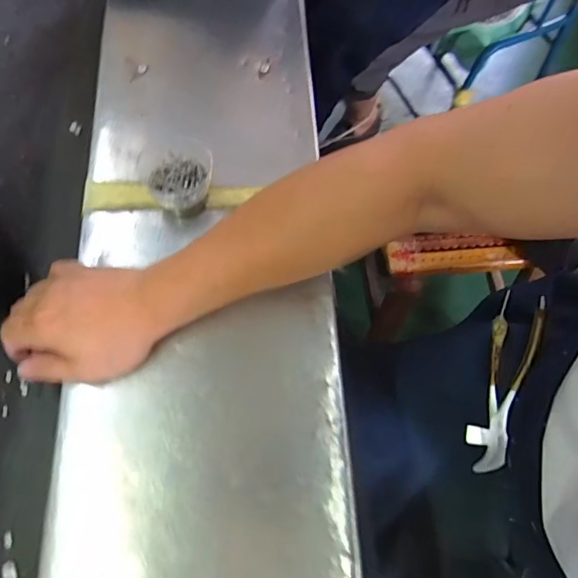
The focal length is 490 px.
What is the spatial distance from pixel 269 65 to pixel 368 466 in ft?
1.520

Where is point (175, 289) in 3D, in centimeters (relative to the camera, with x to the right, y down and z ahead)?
(-8.4, 0.1, 36.5)

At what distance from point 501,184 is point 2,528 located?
0.445m

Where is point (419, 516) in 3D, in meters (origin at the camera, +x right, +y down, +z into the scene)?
(0.147, 0.256, 0.551)

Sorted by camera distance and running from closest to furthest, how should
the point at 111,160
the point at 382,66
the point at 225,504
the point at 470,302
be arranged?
1. the point at 225,504
2. the point at 111,160
3. the point at 382,66
4. the point at 470,302

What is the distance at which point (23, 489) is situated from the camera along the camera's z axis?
1.304 feet

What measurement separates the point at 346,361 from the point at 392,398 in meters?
0.080

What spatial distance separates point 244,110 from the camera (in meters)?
0.521

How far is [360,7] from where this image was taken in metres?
0.866

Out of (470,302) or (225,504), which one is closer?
(225,504)

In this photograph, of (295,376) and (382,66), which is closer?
(295,376)

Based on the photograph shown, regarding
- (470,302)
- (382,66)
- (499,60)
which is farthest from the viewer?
(499,60)

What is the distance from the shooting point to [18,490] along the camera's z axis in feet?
1.303

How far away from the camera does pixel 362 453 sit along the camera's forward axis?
1.855 feet

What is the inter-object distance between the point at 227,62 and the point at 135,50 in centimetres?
10.1

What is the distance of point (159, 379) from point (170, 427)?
3.8cm

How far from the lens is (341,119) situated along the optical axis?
1.242 m

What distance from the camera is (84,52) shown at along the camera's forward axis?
22.32 inches

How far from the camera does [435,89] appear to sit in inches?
57.50

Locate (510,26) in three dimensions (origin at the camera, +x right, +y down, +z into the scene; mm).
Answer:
(494, -585, 1090)

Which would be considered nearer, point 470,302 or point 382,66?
point 382,66

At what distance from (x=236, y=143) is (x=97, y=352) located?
0.269 metres

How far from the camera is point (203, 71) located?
53.4 centimetres
